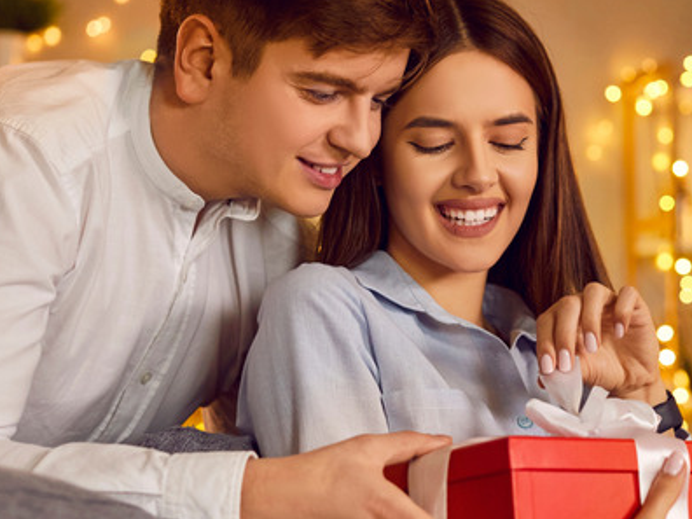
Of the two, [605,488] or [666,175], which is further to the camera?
[666,175]

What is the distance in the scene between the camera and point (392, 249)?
4.78ft

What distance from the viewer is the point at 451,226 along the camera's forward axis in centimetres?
137

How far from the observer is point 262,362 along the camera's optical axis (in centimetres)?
120

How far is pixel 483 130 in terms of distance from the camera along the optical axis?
1.35 metres

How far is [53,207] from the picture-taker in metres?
1.16

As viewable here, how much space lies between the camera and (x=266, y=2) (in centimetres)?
124

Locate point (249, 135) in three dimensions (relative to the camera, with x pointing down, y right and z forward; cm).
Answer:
(-13, -10, 128)

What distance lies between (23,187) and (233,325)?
1.20 ft

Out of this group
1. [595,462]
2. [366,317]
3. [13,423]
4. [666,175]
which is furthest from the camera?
[666,175]

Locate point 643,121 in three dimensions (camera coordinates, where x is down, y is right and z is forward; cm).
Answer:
(-43, 92, 370)

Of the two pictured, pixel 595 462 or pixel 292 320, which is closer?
pixel 595 462

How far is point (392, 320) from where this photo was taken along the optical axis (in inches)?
51.3

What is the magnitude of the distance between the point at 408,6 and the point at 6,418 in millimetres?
573

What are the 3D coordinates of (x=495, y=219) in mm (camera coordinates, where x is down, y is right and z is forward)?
(-46, 171, 1376)

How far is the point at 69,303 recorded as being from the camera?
1272mm

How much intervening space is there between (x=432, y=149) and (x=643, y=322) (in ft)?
0.99

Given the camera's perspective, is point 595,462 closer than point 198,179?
Yes

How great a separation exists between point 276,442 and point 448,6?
562 millimetres

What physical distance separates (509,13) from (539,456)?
688 mm

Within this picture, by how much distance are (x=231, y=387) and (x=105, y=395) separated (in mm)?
175

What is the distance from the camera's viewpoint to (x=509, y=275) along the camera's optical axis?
1.53 m

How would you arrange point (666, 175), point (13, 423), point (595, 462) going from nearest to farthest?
point (595, 462) → point (13, 423) → point (666, 175)
